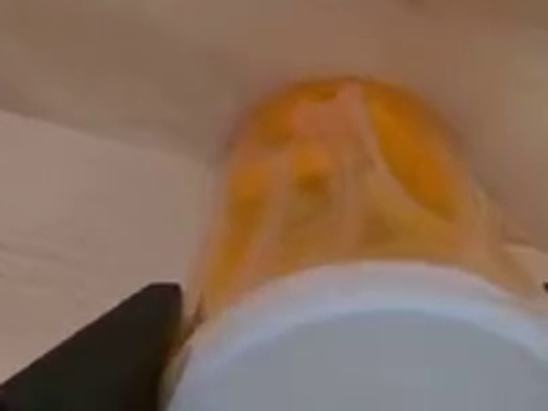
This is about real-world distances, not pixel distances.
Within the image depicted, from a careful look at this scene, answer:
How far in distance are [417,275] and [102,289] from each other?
85mm

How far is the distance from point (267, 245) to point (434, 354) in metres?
0.02

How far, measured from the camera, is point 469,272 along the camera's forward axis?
8.1 cm

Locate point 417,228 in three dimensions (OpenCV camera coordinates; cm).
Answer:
(1.5, 0.2, 9.1)

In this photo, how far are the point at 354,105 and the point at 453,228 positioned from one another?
1.43 inches

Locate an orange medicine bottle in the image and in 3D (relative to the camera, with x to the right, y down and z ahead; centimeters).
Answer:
[349, 324], at (0.7, 1.0, 7.9)

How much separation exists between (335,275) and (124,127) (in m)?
0.07

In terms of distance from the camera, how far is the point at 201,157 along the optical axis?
0.14 m

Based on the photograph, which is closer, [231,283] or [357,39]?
[231,283]

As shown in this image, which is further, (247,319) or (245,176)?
(245,176)

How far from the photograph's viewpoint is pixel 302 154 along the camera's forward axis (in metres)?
0.12

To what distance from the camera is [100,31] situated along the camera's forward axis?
13.2cm

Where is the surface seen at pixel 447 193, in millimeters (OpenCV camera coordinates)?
(22, -2, 110)

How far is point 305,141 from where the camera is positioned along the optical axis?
0.391 feet

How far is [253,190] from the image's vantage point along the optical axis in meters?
0.11

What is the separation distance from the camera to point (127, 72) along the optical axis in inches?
5.32

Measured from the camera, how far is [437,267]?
0.08 metres
